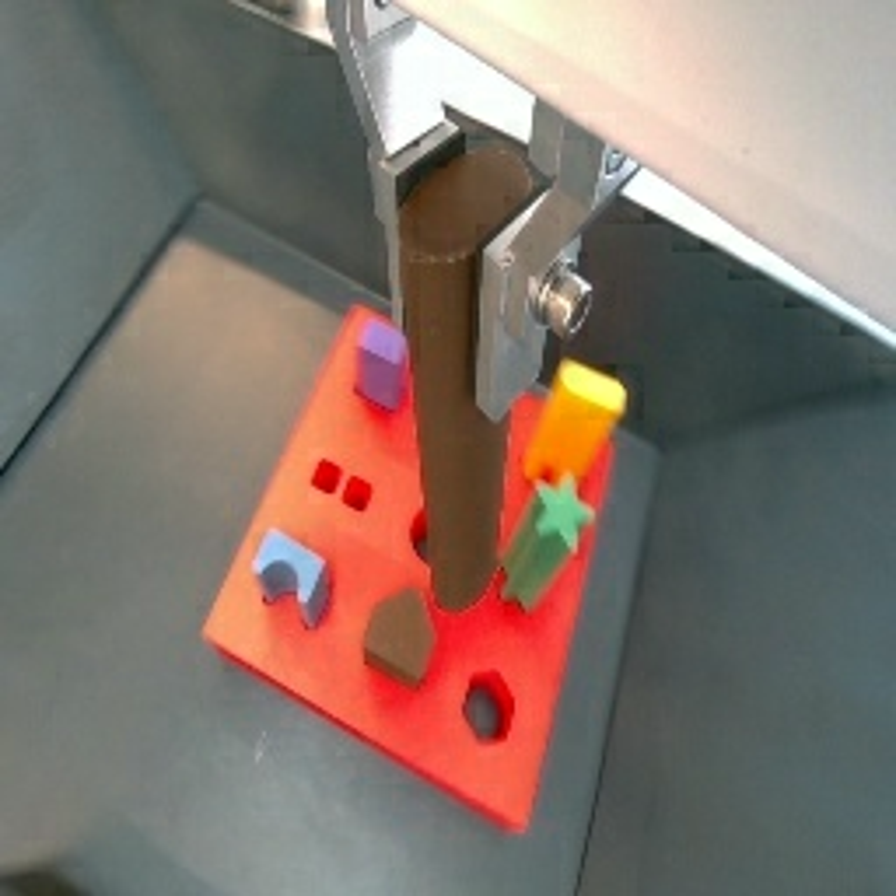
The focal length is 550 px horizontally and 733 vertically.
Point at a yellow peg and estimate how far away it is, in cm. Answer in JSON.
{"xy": [582, 407], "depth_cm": 34.2}
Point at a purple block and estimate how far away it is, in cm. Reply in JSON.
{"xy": [379, 348], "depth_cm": 38.9}
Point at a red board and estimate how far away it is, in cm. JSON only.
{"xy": [348, 484], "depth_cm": 40.7}
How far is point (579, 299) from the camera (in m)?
0.117
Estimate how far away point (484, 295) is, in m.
0.125
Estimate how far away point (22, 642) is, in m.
0.390
